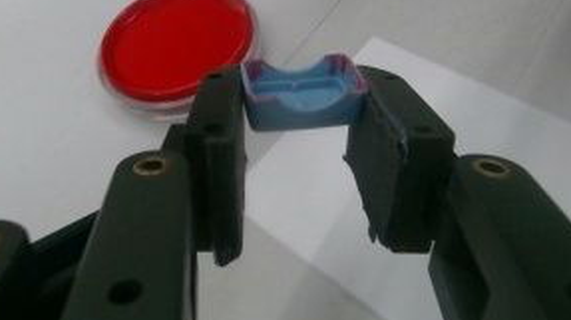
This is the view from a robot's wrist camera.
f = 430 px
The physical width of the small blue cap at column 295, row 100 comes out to 1.2 cm.
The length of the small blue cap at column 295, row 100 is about 2.4 cm.
